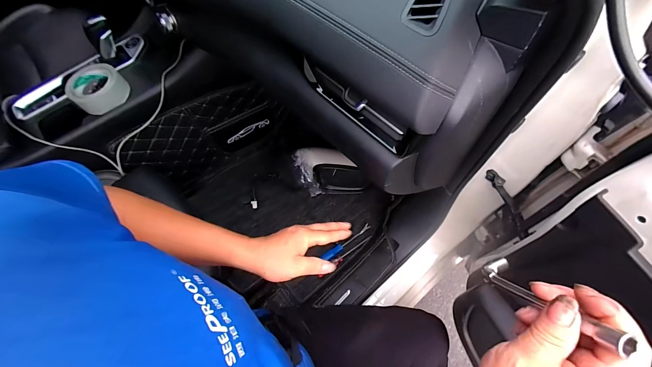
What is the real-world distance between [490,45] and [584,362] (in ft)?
0.863

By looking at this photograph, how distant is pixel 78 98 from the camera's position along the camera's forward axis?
681 mm

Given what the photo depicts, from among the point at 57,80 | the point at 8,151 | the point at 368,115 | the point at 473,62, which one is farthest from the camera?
the point at 57,80

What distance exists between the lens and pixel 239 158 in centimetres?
100.1

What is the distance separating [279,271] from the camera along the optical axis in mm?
374

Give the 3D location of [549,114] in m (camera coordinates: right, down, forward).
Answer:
(0.305, -0.094, 0.388)

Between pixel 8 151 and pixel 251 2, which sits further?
pixel 8 151

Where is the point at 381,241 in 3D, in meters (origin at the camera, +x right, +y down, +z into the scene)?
(0.151, 0.157, 0.775)

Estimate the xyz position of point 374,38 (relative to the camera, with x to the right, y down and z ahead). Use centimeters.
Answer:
(4.7, -14.0, 27.5)

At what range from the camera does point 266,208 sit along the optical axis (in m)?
0.905

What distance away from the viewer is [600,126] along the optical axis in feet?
1.325

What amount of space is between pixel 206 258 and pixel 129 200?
11.1cm

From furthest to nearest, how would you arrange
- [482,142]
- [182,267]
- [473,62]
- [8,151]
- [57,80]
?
[57,80]
[8,151]
[482,142]
[473,62]
[182,267]

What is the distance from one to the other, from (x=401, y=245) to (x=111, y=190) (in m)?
0.643

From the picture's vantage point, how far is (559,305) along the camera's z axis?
190 millimetres

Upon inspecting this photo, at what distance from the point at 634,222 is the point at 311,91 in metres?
0.384

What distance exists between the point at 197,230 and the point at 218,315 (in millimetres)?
169

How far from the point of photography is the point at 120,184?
676 mm

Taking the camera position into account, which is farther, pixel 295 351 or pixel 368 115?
pixel 295 351

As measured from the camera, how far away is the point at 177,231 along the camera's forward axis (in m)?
0.356

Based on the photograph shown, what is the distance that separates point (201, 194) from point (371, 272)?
1.824ft

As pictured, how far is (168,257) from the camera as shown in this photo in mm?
237

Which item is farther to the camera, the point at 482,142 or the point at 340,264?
the point at 340,264
